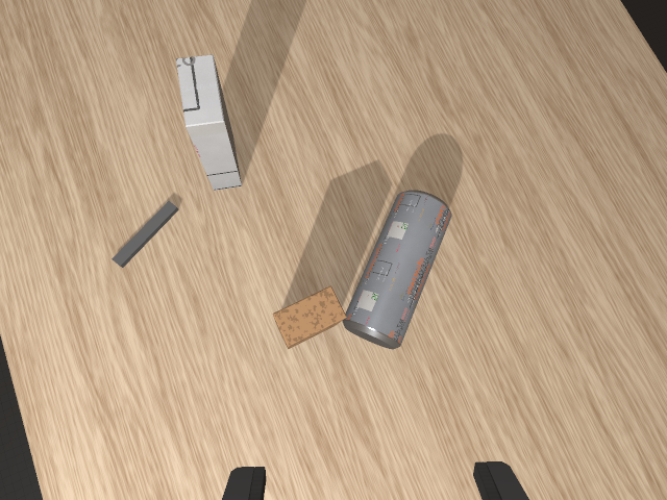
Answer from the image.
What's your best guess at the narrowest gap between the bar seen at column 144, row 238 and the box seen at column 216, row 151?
3.6 cm
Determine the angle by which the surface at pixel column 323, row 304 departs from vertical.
90°
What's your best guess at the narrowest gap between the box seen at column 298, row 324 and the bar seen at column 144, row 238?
13.7 cm
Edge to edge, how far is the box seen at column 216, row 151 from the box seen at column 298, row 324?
13.2 cm
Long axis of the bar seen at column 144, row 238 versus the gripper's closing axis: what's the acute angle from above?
51°
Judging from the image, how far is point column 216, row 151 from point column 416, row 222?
17.3 cm
